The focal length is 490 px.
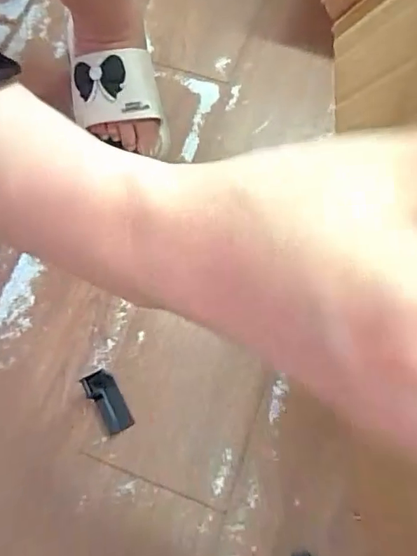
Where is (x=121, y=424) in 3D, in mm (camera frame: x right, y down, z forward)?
(-87, 142, 500)

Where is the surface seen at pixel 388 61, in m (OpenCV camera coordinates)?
(0.096, -0.116, 0.256)

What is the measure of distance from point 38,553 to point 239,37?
2.053 ft

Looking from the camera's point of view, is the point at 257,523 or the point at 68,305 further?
the point at 68,305

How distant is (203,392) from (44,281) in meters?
0.211

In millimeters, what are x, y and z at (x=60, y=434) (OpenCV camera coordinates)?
(-148, 154, 505)

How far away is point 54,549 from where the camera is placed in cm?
48.2

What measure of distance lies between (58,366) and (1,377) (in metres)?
0.061

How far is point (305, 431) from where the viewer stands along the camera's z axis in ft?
1.634

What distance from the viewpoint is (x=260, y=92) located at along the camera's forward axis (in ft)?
1.991

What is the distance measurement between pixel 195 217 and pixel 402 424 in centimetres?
6.9

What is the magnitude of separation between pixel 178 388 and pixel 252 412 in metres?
0.078

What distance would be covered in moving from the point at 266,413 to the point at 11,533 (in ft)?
0.872

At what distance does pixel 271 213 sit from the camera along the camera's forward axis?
118 mm

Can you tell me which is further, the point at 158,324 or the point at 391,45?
the point at 158,324

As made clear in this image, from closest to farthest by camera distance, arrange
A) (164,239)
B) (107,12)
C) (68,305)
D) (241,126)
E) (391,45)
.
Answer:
(164,239), (391,45), (107,12), (68,305), (241,126)

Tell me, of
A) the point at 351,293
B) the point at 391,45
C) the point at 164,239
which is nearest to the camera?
the point at 351,293

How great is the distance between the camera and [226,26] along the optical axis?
2.087 feet

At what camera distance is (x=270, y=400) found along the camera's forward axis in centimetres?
51.2

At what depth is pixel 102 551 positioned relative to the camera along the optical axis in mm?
482

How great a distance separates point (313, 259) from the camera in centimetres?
11.0

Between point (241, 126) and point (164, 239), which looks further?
point (241, 126)

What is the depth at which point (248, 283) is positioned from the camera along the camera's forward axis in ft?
0.401
